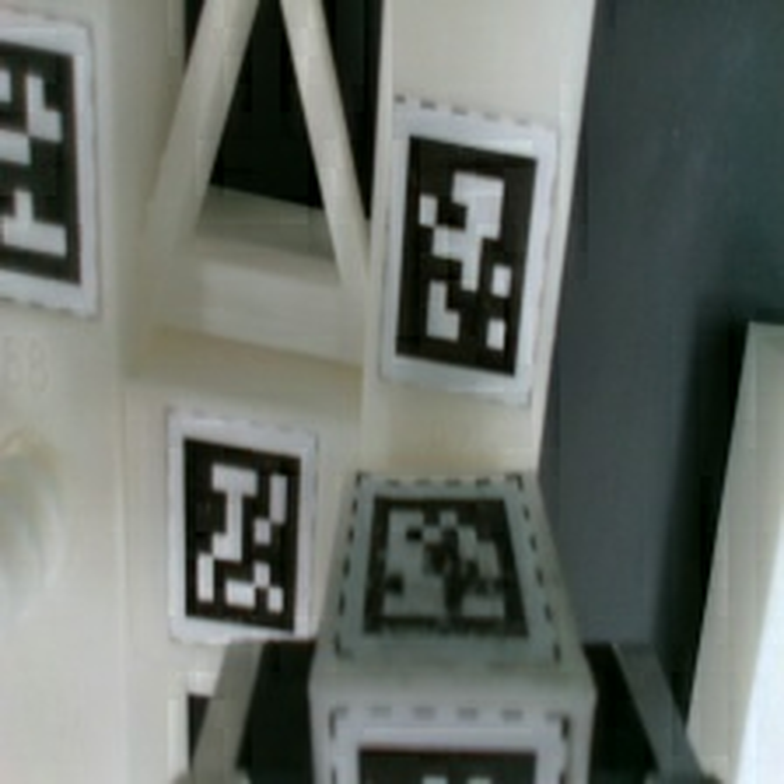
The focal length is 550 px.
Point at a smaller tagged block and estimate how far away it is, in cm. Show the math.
Pixel: (239, 495)
Endpoints: (169, 528), (313, 528)
Size in the image = 313 - 169 = 144 px
True size ≈ 2.6 cm
Distance = focal length * true size / size in the image = 550 * 2.6 / 144 = 9.9 cm
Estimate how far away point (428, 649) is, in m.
0.063
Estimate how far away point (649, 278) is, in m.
0.187
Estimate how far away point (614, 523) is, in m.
0.203
